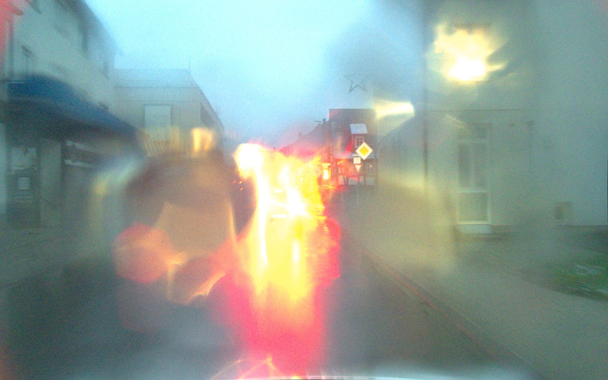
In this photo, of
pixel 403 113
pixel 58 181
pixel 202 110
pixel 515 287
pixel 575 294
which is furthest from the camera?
pixel 202 110

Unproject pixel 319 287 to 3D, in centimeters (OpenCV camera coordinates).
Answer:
(17, 145, 774)

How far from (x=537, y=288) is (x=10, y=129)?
55.8ft

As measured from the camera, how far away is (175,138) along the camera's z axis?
53527mm

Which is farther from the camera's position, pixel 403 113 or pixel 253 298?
pixel 403 113

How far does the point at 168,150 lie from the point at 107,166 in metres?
29.5

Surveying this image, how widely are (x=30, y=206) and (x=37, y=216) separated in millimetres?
1917

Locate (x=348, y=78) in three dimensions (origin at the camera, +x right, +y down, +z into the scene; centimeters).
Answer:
(184, -478, 2364)

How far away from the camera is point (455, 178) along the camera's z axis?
45.7 ft

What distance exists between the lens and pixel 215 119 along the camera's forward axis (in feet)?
227

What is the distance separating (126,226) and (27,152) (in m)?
4.05

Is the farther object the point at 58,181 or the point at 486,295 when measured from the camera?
the point at 58,181

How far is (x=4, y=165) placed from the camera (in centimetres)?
1724

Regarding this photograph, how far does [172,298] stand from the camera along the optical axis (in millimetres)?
6959

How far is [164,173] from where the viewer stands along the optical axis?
52428 mm

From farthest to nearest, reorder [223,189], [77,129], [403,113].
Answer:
[223,189] → [77,129] → [403,113]

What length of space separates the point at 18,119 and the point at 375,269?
51.3 feet

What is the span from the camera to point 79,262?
1131 centimetres

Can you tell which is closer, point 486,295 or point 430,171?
point 486,295

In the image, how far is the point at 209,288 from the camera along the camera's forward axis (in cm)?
778

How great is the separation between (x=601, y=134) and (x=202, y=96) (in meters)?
45.4

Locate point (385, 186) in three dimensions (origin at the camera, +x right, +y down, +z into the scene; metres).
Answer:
(3.10, -0.02, 20.66)

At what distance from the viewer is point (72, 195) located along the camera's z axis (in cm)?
2028
